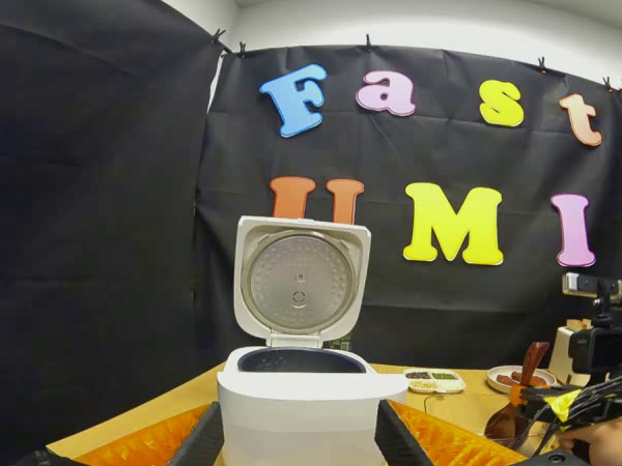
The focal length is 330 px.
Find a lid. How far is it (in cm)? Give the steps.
Position in the image: (302, 256)
Endpoints: (233, 277), (362, 288)
Size in the image = √((362 - 233)² + (288 - 277)²) = 129 px
Physical size ≈ 23.4 cm
Depth = focal length · physical size / size in the image = 330 · 23.4 / 129 = 59.9 cm
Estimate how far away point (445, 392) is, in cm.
68.6
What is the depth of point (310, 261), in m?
0.58
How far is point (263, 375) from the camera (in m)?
0.34
